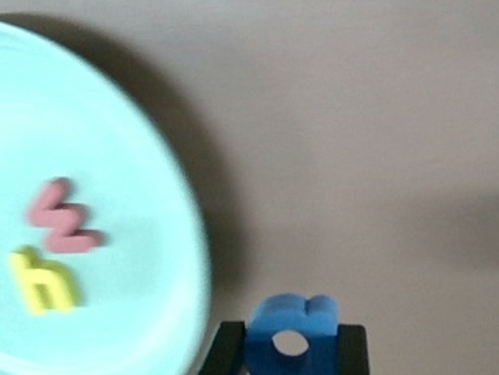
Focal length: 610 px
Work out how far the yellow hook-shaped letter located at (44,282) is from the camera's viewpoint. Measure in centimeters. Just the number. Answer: 27.9
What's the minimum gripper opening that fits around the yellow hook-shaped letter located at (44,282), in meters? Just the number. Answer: 0.026
